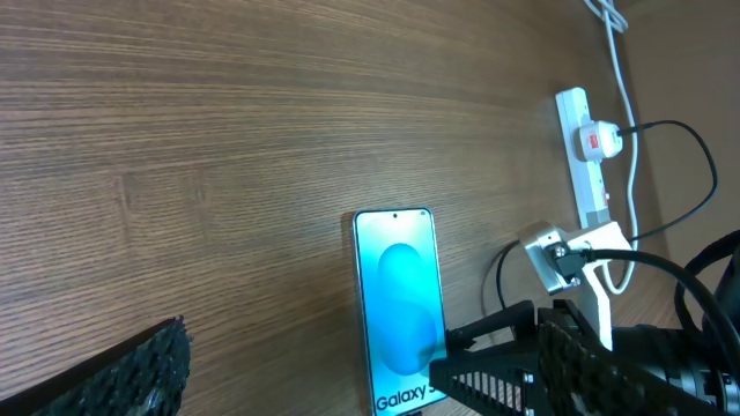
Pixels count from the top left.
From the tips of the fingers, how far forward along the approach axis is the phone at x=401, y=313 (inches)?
5.6 in.
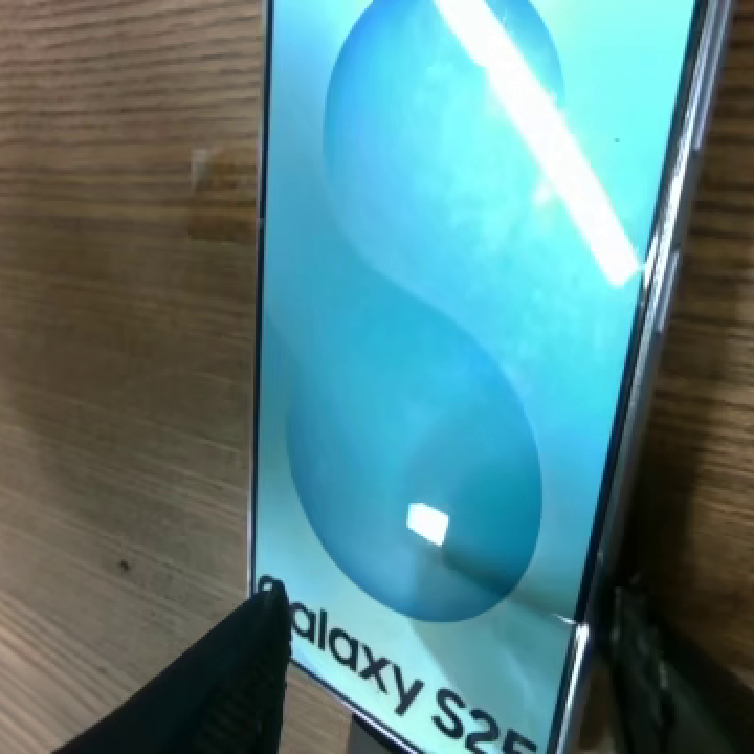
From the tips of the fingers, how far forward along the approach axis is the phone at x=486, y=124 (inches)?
0.7 in.
